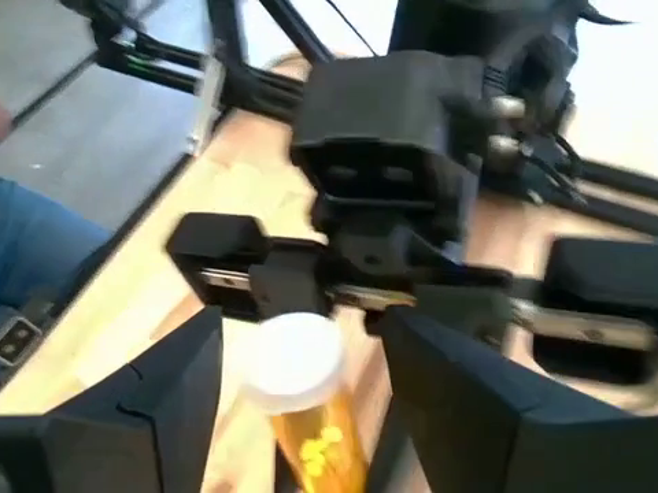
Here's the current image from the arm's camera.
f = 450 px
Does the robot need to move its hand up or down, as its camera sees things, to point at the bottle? Down
